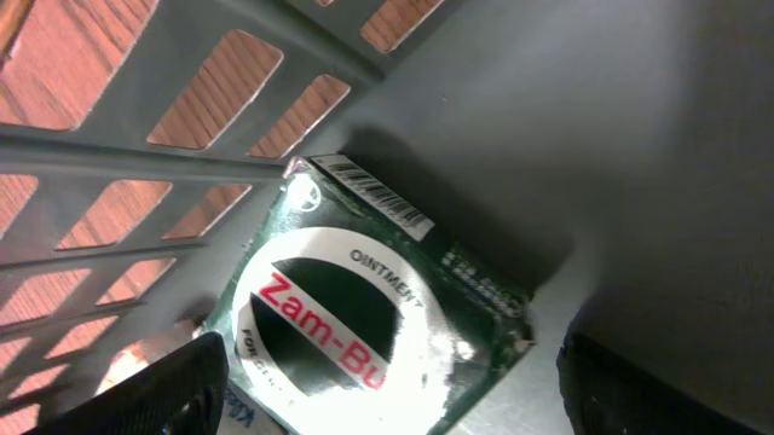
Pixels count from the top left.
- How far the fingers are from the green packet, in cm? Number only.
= 1.3
